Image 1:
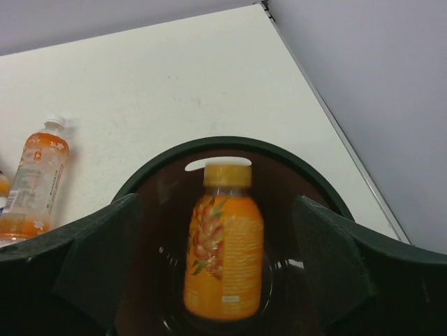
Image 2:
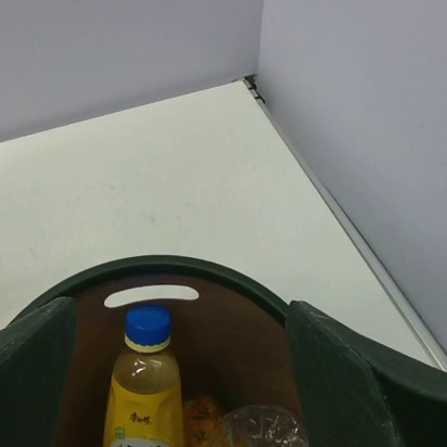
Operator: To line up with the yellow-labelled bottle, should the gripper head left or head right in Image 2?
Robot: Left
